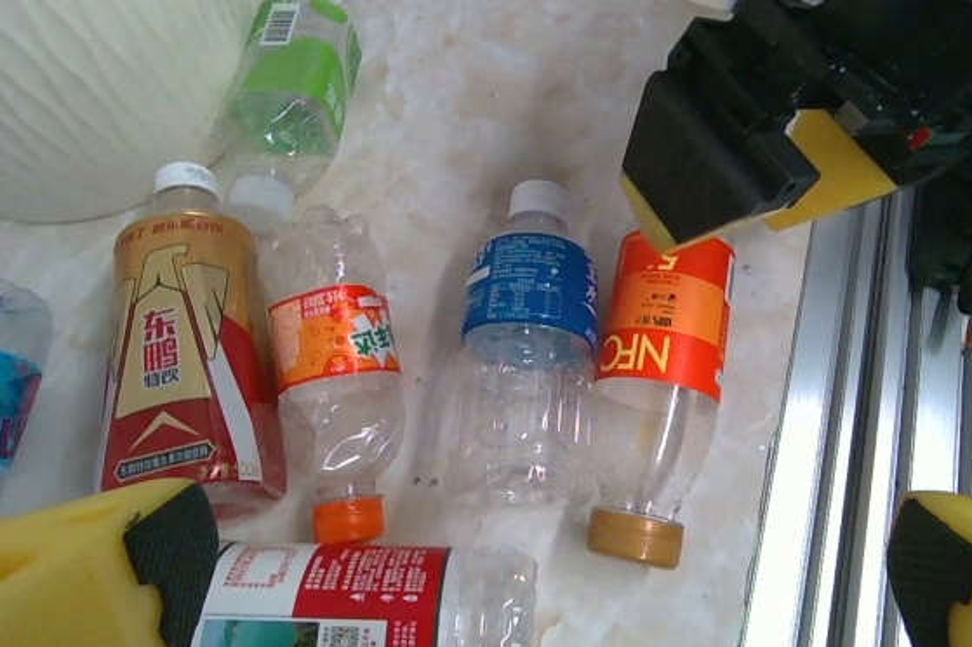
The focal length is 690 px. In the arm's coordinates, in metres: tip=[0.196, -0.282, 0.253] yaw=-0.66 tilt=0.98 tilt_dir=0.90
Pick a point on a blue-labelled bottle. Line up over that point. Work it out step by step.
Blue-labelled bottle: pixel (531, 317)
Spot straight below the gripper: (542, 618)
Error right in the image ≈ -0.007 m
Error up in the image ≈ 0.116 m
Image right, in the arm's axes = (cos(yaw), sin(yaw)) = (cos(-0.66), sin(-0.66)) = (0.790, -0.613)
Image up, in the arm's axes = (-sin(yaw), cos(yaw)) = (0.613, 0.790)
Move = error right × image right + error up × image up = -0.007 × (0.790, -0.613) + 0.116 × (0.613, 0.790) = (0.066, 0.096) m
Goal = tip + move = (0.196, -0.282) + (0.066, 0.096) = (0.262, -0.186) m
Length of the move = √(0.066² + 0.096²) = 0.116 m
Already lined up (within 0.02 m)? 0.116 ≥ 0.02, so no
